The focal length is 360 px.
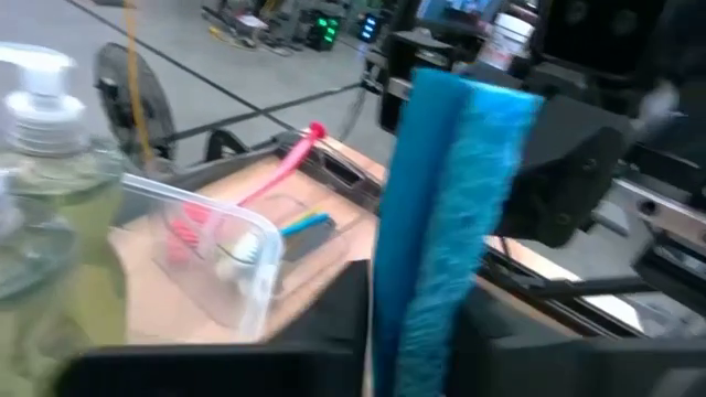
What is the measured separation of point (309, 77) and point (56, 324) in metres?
3.89

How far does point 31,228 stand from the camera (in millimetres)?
137

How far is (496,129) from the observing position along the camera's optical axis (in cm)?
6.4

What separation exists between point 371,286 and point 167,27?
14.000 ft

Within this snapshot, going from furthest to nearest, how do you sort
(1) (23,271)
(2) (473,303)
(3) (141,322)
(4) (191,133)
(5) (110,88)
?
(4) (191,133)
(5) (110,88)
(3) (141,322)
(1) (23,271)
(2) (473,303)

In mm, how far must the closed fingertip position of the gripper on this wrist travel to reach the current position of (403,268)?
33

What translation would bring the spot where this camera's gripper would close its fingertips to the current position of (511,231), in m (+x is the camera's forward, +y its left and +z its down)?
(0.036, -0.054, -0.007)

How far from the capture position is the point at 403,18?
2.902ft

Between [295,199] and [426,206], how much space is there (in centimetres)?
50.4

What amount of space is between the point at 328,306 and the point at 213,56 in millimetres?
3756

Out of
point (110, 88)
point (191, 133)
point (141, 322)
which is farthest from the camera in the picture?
point (191, 133)

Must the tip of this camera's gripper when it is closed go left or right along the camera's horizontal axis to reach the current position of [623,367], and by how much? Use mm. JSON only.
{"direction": "right", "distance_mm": 16}

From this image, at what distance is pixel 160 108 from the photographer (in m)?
1.38

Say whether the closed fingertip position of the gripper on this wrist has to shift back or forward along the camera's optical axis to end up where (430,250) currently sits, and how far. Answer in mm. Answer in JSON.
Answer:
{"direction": "back", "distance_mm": 38}

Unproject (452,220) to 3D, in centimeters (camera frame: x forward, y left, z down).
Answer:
(6.9, -1.9, 0.3)

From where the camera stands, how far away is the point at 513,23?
3.466ft

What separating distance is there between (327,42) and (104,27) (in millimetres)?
2624

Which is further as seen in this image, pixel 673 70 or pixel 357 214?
pixel 357 214

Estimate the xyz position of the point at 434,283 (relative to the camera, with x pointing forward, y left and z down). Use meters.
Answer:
(0.071, -0.016, 0.016)

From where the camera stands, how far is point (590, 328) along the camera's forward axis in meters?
0.54

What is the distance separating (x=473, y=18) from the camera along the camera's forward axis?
1.15 meters

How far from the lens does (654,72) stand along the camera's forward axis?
0.462 ft

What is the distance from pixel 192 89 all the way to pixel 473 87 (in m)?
2.97

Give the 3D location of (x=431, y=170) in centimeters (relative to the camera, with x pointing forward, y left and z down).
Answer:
(7.3, -1.5, -0.6)

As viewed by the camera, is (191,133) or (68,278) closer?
(68,278)

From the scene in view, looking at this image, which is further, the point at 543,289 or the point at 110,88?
the point at 110,88

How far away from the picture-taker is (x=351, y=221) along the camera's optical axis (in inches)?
22.58
